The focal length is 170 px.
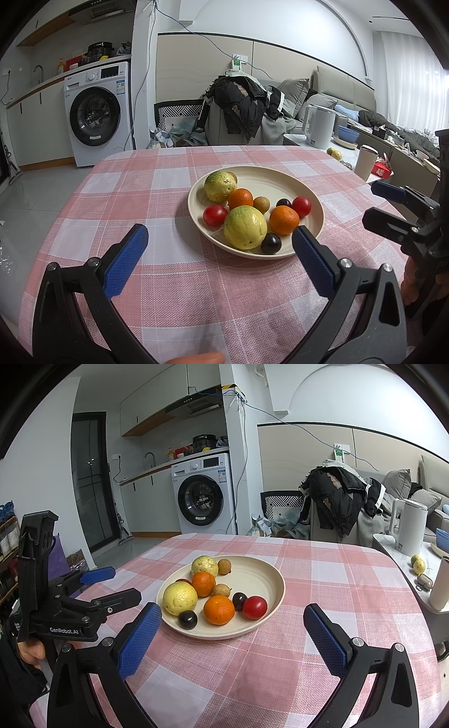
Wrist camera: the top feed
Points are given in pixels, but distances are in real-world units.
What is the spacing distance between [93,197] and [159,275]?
0.204 metres

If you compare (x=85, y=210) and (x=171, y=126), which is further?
(x=171, y=126)

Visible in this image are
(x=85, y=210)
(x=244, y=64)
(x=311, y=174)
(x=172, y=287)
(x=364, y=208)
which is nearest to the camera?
(x=172, y=287)

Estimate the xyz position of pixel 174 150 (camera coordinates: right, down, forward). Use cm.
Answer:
(-12.0, -7.0, 45.2)

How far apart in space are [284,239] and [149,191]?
231mm

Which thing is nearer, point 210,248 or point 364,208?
point 210,248

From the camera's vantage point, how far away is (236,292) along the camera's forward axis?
0.478 ft

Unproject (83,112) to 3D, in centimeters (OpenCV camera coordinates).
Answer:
(-110.8, -50.8, 100.4)

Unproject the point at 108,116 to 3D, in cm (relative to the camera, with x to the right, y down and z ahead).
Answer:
(-92.1, -48.8, 115.3)

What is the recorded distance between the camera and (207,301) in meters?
0.135

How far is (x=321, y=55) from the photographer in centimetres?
161.1

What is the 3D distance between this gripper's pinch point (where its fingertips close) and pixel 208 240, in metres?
0.089

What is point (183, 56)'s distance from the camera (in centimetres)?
141.8

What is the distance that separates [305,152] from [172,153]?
399mm

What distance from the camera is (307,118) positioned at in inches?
30.97

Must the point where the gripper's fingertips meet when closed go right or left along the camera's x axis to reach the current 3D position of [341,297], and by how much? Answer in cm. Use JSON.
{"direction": "right", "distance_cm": 4.6}

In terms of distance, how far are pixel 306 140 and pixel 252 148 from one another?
0.568 m

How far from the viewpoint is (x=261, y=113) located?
115.3 centimetres

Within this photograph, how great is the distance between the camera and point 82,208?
224 mm

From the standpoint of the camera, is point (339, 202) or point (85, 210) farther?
point (339, 202)

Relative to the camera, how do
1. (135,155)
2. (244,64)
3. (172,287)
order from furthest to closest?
1. (244,64)
2. (135,155)
3. (172,287)

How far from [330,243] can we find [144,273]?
24.4cm

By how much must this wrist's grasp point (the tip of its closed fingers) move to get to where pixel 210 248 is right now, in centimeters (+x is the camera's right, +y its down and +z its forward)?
(-1.0, 5.3, 6.5)

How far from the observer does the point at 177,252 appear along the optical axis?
18.5cm

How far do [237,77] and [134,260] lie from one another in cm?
124.1

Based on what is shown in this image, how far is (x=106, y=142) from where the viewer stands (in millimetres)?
1138

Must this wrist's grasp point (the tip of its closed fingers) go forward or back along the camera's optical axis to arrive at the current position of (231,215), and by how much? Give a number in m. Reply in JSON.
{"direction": "forward", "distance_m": 0.055}
